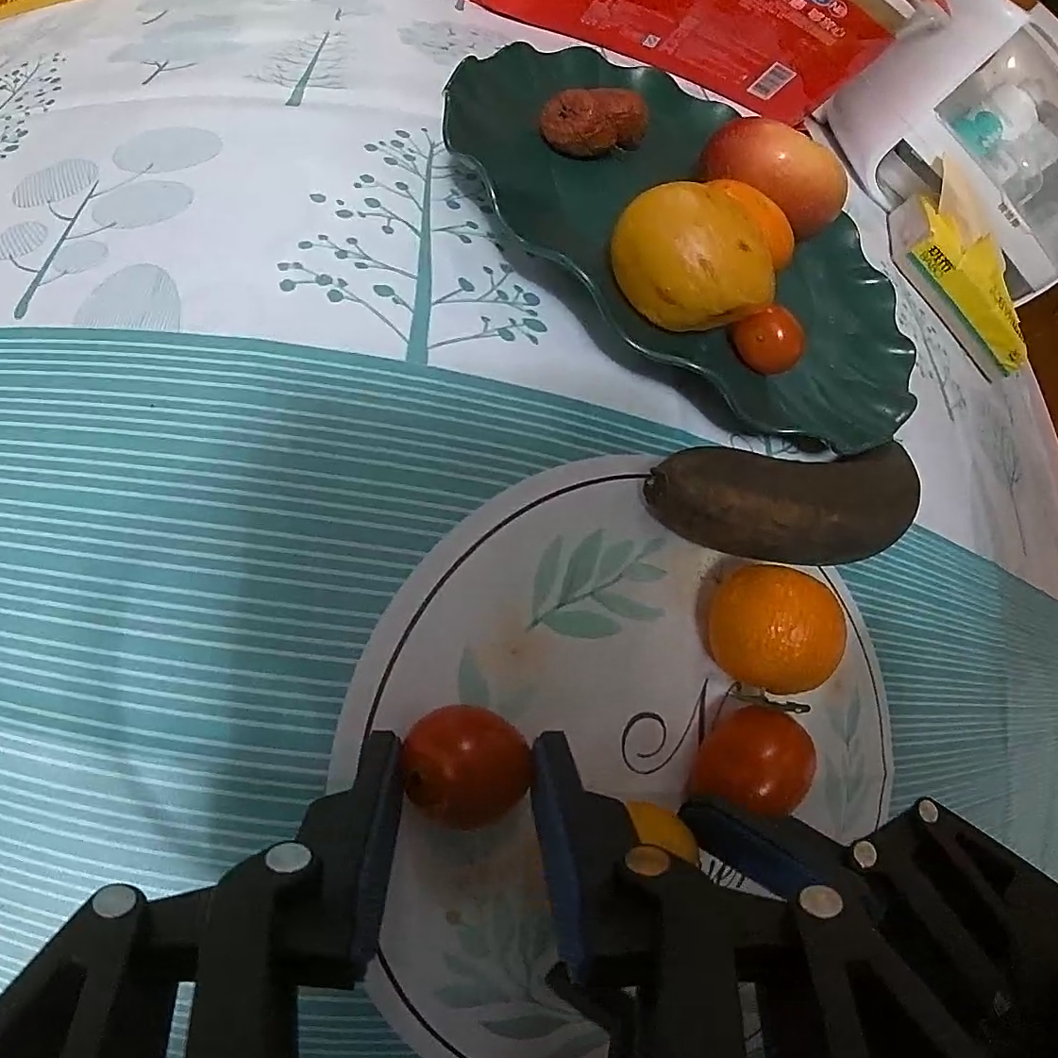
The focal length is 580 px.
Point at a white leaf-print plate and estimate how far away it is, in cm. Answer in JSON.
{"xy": [461, 607], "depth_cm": 14.1}
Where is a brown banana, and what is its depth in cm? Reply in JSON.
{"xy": [787, 507], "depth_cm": 14.2}
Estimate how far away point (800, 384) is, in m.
0.187
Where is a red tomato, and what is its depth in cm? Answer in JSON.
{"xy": [465, 767], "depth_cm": 11.0}
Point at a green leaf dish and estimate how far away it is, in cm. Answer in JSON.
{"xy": [828, 379], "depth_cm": 19.2}
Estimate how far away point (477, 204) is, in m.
0.172
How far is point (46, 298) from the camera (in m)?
0.126
